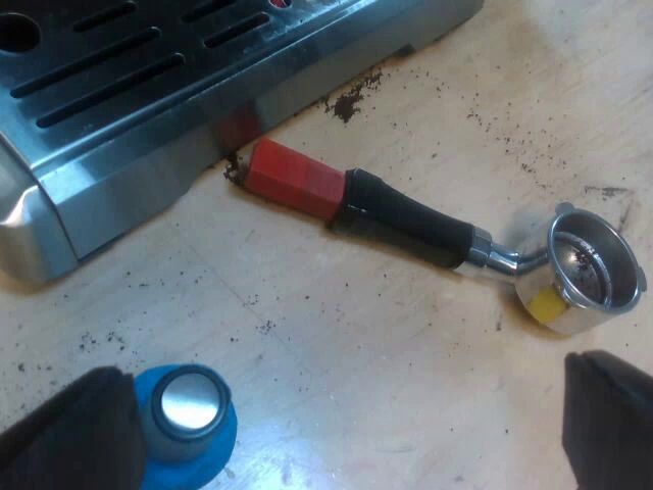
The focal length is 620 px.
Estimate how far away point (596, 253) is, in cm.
33.6
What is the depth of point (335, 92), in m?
0.355
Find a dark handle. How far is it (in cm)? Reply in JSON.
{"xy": [378, 211], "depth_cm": 29.7}
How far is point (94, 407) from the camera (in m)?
0.100
